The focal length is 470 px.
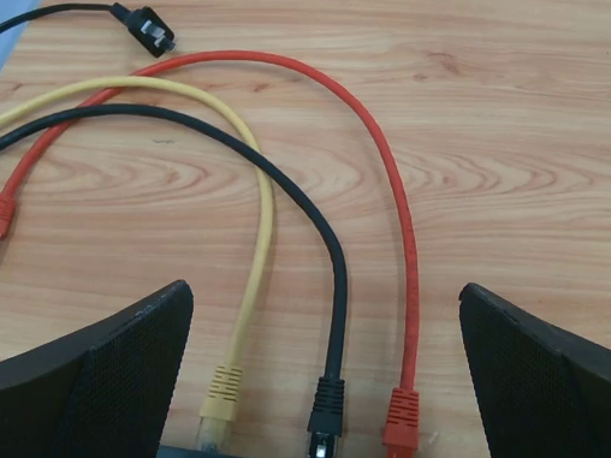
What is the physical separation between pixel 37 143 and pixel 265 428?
0.683 ft

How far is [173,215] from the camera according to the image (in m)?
0.250

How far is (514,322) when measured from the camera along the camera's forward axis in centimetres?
11.1

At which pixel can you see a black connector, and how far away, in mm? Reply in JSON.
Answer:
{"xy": [147, 31], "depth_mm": 290}

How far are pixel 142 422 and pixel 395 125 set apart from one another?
20.4 centimetres

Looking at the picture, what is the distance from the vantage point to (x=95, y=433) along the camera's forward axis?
3.57 inches

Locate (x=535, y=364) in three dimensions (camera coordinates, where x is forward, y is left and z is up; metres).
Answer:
(0.095, -0.048, -0.028)

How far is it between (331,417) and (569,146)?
0.188 meters

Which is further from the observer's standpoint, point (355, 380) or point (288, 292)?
point (288, 292)

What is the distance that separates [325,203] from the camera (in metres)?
0.244

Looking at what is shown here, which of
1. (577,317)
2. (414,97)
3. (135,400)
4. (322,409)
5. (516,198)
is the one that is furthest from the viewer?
(414,97)

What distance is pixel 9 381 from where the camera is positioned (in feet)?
0.253

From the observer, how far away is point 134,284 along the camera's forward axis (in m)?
0.233

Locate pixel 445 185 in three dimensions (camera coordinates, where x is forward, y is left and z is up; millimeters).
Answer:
(241, -73, 22)

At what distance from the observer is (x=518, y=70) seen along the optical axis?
0.273m

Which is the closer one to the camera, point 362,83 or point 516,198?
point 516,198

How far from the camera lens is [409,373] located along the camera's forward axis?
18.8 cm

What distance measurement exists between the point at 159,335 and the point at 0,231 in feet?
0.570
